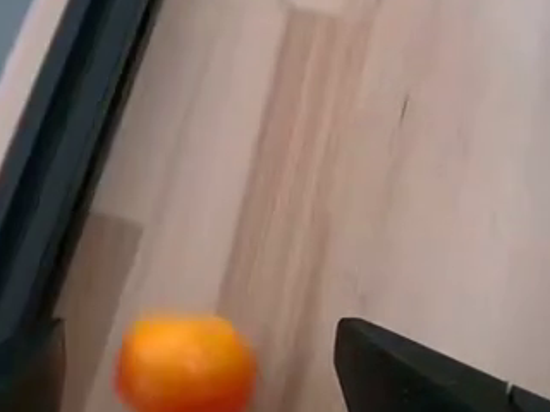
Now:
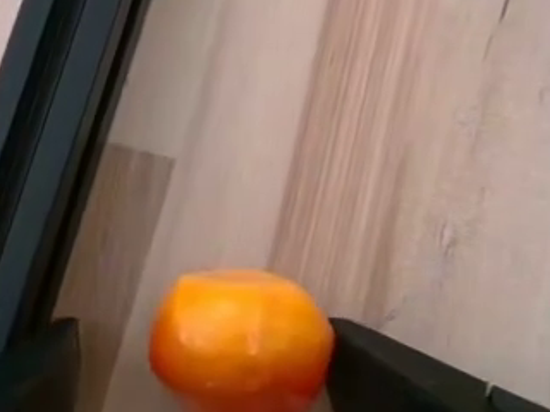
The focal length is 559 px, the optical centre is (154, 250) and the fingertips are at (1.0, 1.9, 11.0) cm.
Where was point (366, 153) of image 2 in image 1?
[297, 220]
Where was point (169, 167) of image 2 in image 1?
[138, 232]
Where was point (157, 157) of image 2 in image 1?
[129, 223]
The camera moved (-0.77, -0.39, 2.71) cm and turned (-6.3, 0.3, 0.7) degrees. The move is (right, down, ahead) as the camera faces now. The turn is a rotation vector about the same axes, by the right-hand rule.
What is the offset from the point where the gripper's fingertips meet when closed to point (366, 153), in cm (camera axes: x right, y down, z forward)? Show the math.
Same point in image 1: (297, 220)
Lens distortion: small
With the camera's turn undone = (297, 220) rotated by (6.3, -0.3, -0.7) degrees = (295, 156)
Shift in x = 295 - 366 = -71 px
Pixels from centre = 295 - 154 = 141 px
Depth = (focal length · move right - pixels from centre · move ahead) / shift = (559 · (-0.77) - 141 · 2.71) / (-71) = (-430.43 - 382.11) / (-71) = -812.54 / (-71) = 11.4 cm
Right of the camera = (x - centre x) · depth / focal length = (366 - 154) · 11.4 / 559 = 4.3 cm
Down from the camera = (y - centre y) · depth / focal length = (153 - 250) · 11.4 / 559 = -2.0 cm
Offset = (right, down, depth) - fingertips = (4.3, -2.0, 11.4) - (1.0, 1.9, 11.0) = (3.3, -3.9, 0.4) cm
If I closed now, would that point be between the fingertips? no
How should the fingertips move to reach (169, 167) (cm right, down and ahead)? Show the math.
Same point in image 1: (138, 232)
Lens distortion: small
With the camera's turn undone = (138, 232) rotated by (6.3, -0.3, -0.7) degrees = (134, 170)
Shift in x = 134 - 169 = -35 px
Pixels from centre = 134 - 154 = -20 px
Depth = (focal length · move right - pixels from centre · move ahead) / shift = (559 · (-0.77) - (-20) · 2.71) / (-35) = (-430.43 - (-54.2)) / (-35) = -376.23 / (-35) = 10.7 cm
Right of the camera = (x - centre x) · depth / focal length = (169 - 154) · 10.7 / 559 = 0.3 cm
Down from the camera = (y - centre y) · depth / focal length = (167 - 250) · 10.7 / 559 = -1.6 cm
Offset = (right, down, depth) - fingertips = (0.3, -1.6, 10.7) - (1.0, 1.9, 11.0) = (-0.7, -3.5, -0.3) cm
If I closed now, would that point be between the fingertips? no
